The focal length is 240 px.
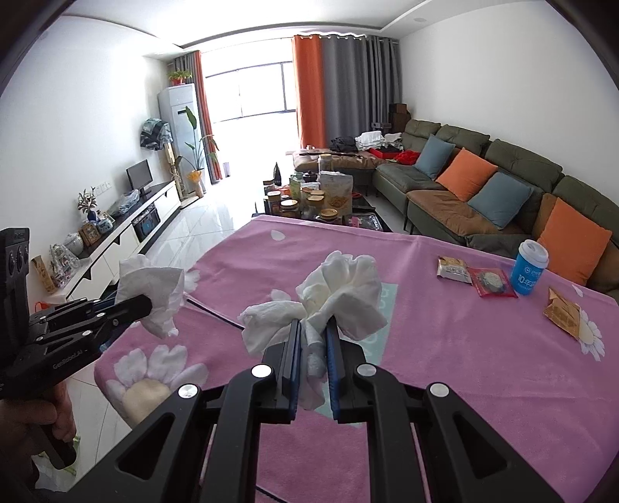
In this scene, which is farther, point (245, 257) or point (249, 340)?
point (245, 257)

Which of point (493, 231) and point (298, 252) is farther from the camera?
point (493, 231)

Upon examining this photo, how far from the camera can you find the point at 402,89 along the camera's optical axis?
106.73 inches

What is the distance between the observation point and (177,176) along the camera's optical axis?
2.67m

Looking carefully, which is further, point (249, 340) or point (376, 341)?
point (376, 341)

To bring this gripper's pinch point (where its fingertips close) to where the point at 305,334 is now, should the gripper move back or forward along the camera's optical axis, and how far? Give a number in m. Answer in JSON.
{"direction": "back", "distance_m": 0.019}

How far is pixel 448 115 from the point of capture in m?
1.92

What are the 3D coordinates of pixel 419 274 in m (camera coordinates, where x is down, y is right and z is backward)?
(0.008, 0.158, -0.325)

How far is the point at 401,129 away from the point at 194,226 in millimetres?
3036

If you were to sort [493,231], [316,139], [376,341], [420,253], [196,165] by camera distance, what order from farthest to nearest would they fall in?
[316,139], [196,165], [493,231], [420,253], [376,341]

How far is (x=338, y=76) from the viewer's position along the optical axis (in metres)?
2.65

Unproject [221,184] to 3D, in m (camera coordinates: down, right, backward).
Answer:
(-1.322, -1.417, -3.398)

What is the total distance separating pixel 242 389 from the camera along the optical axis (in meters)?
0.07

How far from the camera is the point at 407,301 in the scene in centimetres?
28.8

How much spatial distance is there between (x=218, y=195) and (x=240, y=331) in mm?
3184

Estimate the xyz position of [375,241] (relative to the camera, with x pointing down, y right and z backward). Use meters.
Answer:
(-0.048, 0.111, -0.402)

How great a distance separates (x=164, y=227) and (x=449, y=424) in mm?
2834

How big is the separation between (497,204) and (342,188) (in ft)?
3.30

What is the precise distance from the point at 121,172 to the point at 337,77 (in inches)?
123.79

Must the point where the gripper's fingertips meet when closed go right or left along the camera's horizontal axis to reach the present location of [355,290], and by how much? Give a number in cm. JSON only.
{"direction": "right", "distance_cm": 2.1}

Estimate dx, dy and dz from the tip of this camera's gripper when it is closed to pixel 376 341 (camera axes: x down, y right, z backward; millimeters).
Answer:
(43, 69, -116)

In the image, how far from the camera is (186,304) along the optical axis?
29.8 centimetres

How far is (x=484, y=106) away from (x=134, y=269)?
2.56 meters

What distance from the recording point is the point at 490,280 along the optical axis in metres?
0.29

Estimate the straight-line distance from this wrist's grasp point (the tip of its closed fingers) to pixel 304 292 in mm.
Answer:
24

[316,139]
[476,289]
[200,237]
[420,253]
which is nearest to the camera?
[476,289]

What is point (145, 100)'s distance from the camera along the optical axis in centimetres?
193.7
